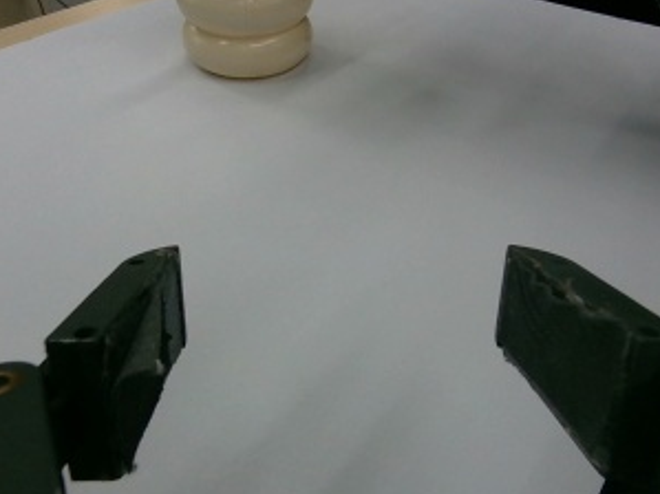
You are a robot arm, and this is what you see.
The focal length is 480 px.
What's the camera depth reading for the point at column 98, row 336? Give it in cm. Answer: 6.8 centimetres.
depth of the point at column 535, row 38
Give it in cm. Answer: 43.1 centimetres.
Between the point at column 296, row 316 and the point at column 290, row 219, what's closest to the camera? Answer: The point at column 296, row 316.
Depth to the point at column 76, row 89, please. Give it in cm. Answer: 35.2 centimetres.
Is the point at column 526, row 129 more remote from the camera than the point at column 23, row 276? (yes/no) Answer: Yes.
